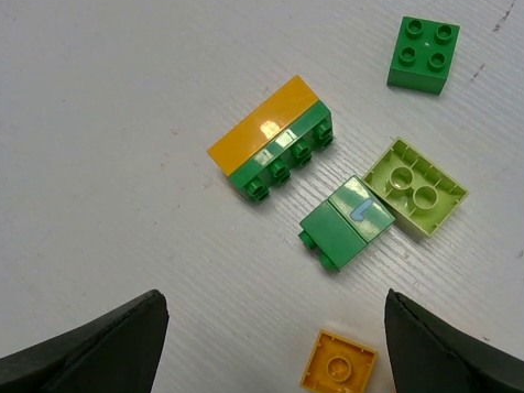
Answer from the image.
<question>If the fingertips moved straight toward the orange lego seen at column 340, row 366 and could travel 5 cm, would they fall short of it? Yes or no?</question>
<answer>Yes.</answer>
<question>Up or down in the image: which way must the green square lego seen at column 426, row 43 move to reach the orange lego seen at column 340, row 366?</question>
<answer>down</answer>
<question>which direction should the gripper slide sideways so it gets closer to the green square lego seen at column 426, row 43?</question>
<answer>right</answer>
